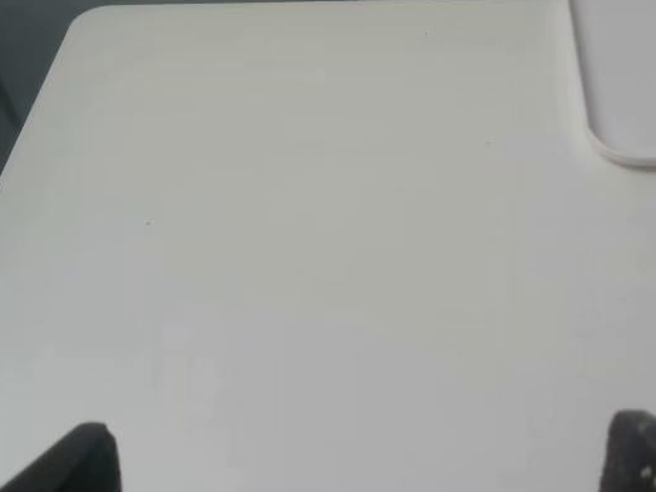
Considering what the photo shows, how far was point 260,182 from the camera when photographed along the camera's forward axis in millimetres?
508

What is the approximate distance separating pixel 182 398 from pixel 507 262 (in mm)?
205

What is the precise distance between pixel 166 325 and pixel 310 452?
0.11 m

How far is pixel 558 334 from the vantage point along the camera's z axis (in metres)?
0.42

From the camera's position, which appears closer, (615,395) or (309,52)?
(615,395)

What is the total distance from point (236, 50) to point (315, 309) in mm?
257

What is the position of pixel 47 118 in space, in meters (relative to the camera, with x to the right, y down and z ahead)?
(-0.203, -0.092, 0.556)

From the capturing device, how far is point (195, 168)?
51.8 cm

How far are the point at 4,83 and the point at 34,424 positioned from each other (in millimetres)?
470

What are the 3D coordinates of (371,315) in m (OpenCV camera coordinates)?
(0.025, 0.040, 0.436)

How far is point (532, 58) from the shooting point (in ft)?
1.91

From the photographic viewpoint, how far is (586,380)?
406 millimetres

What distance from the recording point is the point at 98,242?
1.567ft

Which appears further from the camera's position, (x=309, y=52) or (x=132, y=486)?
(x=309, y=52)

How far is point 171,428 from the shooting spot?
39.4cm

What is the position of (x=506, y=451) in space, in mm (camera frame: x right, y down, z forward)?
(89, 102, 382)

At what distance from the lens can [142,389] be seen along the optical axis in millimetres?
410

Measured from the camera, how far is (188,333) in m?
0.43

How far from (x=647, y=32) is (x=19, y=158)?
47.0cm

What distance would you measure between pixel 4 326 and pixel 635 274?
1.201 ft
